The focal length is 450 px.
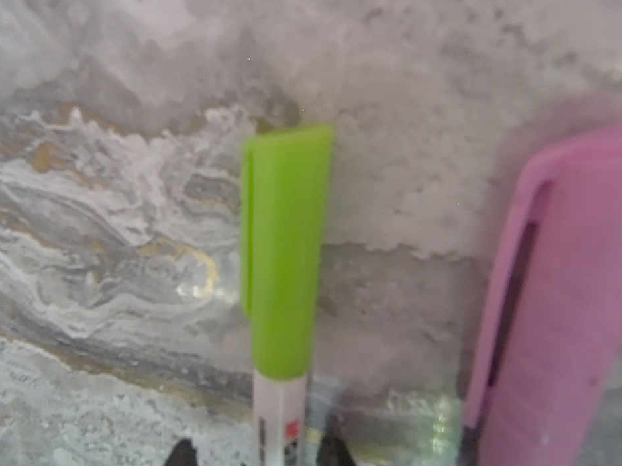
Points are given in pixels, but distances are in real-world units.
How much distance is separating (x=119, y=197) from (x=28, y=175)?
0.066 feet

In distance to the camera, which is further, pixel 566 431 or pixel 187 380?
pixel 187 380

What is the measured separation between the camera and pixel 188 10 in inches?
2.60

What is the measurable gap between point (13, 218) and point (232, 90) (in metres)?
0.057

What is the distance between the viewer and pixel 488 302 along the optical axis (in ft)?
0.248

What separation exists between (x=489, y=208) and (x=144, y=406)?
0.085 metres

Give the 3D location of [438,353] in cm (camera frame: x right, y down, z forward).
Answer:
(2.2, 2.0, 8.6)

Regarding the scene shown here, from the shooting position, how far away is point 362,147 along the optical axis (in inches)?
2.81

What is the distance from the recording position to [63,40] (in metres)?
0.070

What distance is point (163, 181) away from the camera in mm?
79

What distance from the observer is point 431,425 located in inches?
3.66

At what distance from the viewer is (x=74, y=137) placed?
0.078 meters

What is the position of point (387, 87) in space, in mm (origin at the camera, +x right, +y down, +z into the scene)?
(11, -20, 67)

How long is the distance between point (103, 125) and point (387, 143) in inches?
1.95

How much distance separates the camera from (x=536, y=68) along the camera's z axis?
0.064 m

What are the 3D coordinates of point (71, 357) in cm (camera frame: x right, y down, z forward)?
(-5.8, 2.8, 10.2)

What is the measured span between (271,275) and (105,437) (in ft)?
0.249

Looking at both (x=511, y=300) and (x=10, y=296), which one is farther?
(x=10, y=296)

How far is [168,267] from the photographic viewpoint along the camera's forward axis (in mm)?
87

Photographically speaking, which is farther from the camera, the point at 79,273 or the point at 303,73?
the point at 79,273
